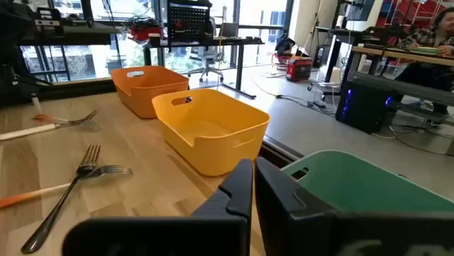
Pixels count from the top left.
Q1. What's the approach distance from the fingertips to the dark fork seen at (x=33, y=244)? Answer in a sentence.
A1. Along where the gripper points, the separation between its tips and the dark fork seen at (x=33, y=244) is 8.2cm.

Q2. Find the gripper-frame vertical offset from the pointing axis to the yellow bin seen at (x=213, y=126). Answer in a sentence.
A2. For the arm to point straight at the yellow bin seen at (x=213, y=126), its up/down shift in gripper coordinates is 11.7cm down.

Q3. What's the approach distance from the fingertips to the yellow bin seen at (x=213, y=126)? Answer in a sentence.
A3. Along where the gripper points, the separation between its tips and the yellow bin seen at (x=213, y=126) is 37.4cm.

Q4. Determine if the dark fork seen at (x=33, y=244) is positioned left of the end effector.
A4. yes

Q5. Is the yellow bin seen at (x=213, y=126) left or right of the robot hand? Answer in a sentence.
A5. The yellow bin seen at (x=213, y=126) is positioned to the gripper's left.

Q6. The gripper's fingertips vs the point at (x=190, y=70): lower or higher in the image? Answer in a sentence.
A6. The gripper's fingertips are lower in the image.

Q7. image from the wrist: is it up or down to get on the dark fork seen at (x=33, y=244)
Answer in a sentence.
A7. In the wrist camera image, pointing straight at the dark fork seen at (x=33, y=244) requires the gripper to move down.

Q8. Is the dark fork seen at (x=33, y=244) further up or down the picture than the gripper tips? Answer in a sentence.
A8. The dark fork seen at (x=33, y=244) is further down in the picture.

